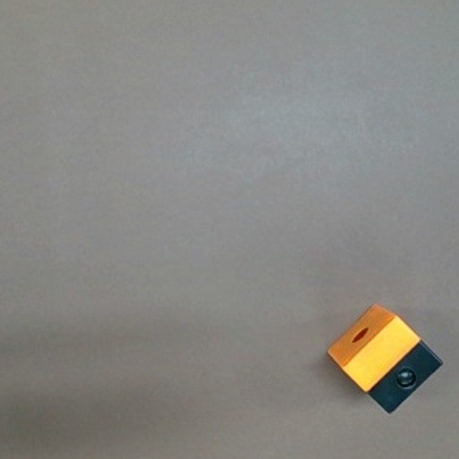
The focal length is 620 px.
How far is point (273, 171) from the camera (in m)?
0.632
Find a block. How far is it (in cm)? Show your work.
Pixel: (380, 351)
Opposite edges: (353, 325), (416, 388)
Apparent size = sqrt((416 - 353)^2 + (388 - 325)^2) = 89 px
Physical size: about 8.7 cm
Distance from the camera = focal length * physical size / apparent size = 620 * 8.7 / 89 = 60.6 cm
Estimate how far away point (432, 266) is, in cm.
63.9
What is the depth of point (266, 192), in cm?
63.5
